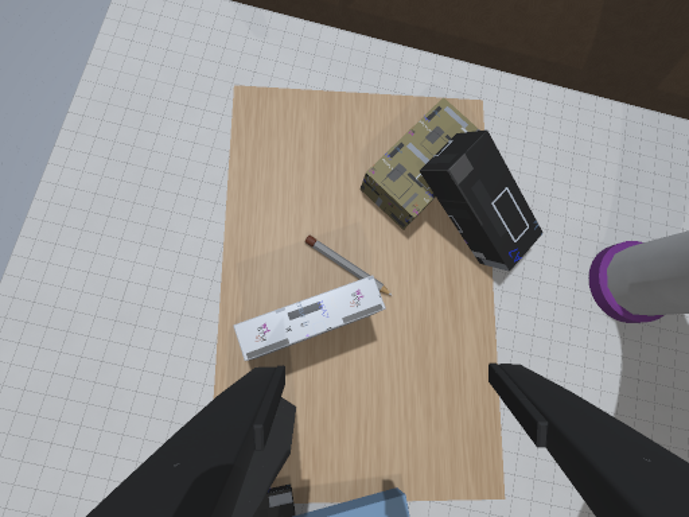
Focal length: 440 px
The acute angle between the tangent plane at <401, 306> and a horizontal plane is 0 degrees.
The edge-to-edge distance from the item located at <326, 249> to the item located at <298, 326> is 0.7cm.
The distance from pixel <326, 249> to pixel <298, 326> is 12.1cm.
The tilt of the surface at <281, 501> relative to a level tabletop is 0 degrees.
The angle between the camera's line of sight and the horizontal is 78 degrees.
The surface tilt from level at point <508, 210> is 30 degrees.
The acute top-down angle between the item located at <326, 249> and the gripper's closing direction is 34 degrees.
